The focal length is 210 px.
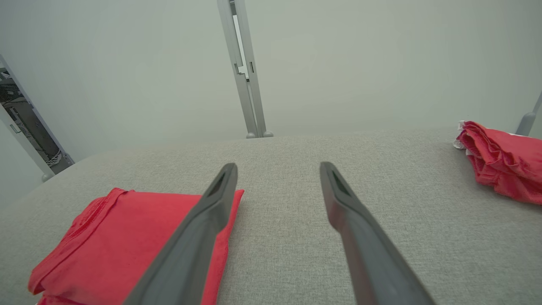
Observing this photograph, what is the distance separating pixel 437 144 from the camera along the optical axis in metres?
0.37

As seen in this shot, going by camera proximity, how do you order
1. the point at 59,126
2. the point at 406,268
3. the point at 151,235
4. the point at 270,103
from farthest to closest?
the point at 59,126
the point at 270,103
the point at 151,235
the point at 406,268

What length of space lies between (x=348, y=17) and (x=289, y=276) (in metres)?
0.69

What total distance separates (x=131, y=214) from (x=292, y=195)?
0.21 meters

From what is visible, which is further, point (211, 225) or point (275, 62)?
point (275, 62)

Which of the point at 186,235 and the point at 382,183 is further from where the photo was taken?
the point at 382,183

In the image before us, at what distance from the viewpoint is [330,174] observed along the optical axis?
0.10 m

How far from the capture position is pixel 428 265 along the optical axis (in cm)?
19.7

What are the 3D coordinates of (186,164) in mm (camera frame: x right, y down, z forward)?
(-169, 27, 424)

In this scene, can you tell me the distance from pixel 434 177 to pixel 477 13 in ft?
2.00

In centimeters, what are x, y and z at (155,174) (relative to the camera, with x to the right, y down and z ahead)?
(-22.5, 4.5, 41.0)

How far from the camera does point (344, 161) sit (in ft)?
1.17

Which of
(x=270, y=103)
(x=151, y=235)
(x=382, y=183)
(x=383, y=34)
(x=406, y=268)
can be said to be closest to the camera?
(x=406, y=268)

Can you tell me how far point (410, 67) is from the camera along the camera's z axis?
64.6 centimetres

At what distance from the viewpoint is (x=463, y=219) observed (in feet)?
0.76

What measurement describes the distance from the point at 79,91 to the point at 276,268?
1.09 m

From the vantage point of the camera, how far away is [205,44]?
27.64 inches

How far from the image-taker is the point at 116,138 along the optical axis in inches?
37.39

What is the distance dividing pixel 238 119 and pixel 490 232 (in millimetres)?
747

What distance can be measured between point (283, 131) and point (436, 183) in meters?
0.58

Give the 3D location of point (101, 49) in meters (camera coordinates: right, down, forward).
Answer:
(-0.621, -0.378, 0.750)

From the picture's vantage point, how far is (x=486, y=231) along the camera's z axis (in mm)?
215

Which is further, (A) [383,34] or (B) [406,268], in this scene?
(A) [383,34]
